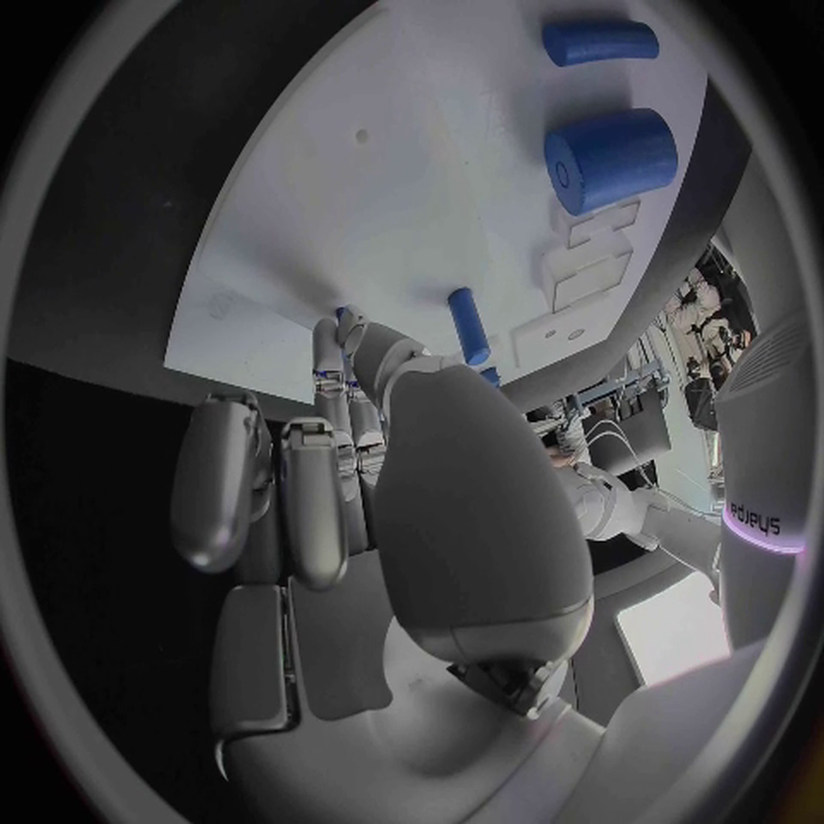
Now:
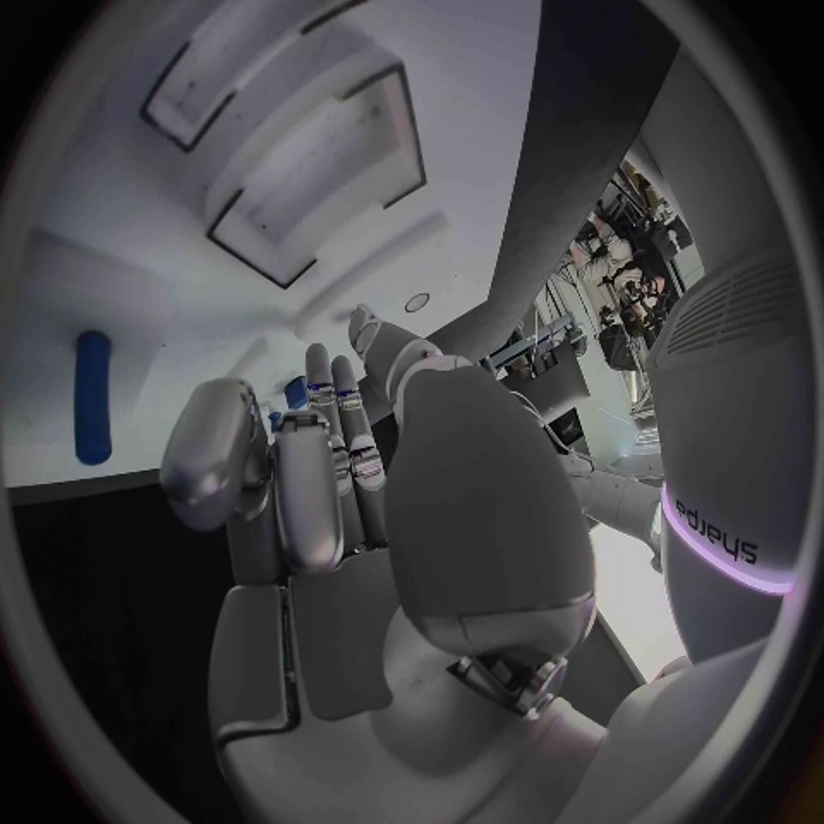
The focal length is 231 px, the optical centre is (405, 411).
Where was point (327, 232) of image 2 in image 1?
[578, 294]
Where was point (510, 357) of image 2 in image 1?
[596, 398]
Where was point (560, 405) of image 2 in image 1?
[641, 454]
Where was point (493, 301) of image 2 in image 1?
[610, 339]
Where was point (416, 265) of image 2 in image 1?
[586, 312]
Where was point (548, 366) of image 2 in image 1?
[633, 412]
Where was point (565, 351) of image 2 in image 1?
[651, 398]
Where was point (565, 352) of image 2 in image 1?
[651, 400]
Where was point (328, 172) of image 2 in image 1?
[594, 273]
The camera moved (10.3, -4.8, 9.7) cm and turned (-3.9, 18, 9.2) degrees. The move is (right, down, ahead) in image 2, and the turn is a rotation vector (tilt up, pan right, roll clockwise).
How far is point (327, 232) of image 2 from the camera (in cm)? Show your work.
In image 1: (578, 294)
Lens distortion: too large to triangulate
Estimated depth ~ 7.5 cm
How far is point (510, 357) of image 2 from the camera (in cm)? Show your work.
In image 1: (596, 398)
Lens distortion: too large to triangulate
Estimated depth ~ 136.1 cm
